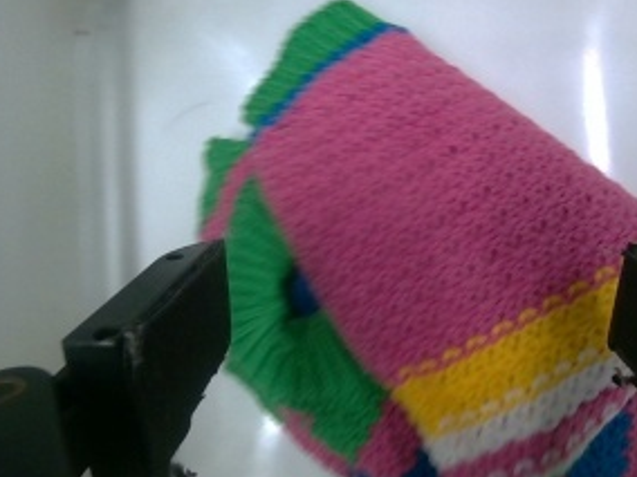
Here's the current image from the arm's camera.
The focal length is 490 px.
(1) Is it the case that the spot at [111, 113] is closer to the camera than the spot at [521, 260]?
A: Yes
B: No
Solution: B
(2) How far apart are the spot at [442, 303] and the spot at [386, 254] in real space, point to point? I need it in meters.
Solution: 0.018m
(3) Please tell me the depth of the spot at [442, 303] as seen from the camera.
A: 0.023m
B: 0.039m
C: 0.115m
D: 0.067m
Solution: C
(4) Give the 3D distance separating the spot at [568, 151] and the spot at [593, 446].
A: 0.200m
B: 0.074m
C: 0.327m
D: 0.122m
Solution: B
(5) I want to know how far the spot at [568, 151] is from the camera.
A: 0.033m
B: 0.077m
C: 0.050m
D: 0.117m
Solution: D
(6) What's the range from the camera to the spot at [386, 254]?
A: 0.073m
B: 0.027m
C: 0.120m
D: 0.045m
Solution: C
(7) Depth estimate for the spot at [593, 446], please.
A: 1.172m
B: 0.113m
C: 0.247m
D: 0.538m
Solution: B
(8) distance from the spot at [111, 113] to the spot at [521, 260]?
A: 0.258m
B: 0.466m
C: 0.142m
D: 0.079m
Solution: C
